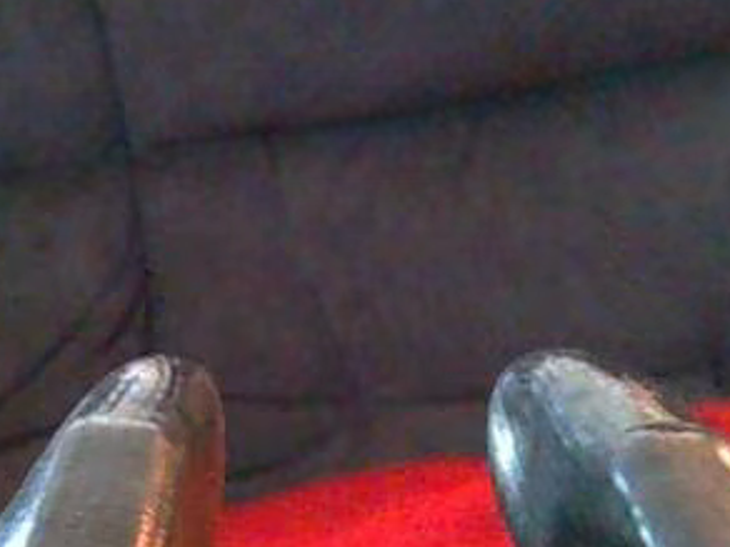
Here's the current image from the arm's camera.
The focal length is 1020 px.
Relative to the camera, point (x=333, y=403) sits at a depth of 63.0 centimetres.
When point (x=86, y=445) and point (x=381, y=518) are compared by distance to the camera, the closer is point (x=86, y=445).
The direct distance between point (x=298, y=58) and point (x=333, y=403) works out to 20.9 centimetres.
